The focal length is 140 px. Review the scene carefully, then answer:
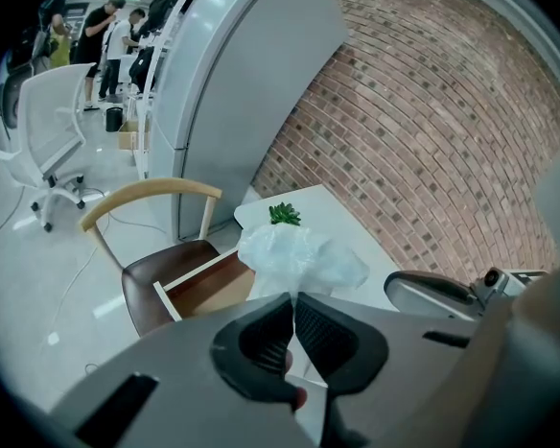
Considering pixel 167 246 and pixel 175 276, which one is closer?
pixel 175 276

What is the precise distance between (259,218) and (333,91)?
2.611 ft

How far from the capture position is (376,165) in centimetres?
60.0

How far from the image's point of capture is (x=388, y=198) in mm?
612

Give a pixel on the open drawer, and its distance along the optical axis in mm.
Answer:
[219,283], 447 mm

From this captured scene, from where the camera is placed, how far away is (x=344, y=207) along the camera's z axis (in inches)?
29.86

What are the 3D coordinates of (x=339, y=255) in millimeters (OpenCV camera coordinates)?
(45, 24, 103)

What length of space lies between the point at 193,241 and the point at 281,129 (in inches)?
31.89

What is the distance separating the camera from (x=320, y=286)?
0.103 metres

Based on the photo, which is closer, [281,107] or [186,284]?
[186,284]

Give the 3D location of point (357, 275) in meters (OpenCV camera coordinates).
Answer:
(0.061, 0.042, 0.102)

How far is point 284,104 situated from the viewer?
23.88 inches

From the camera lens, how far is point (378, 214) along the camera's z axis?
0.667 metres

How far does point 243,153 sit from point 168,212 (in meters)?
0.516

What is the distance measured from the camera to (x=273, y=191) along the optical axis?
101.4 cm

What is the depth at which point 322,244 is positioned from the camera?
10.3 centimetres

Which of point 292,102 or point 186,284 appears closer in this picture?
point 186,284

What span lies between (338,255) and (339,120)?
811mm
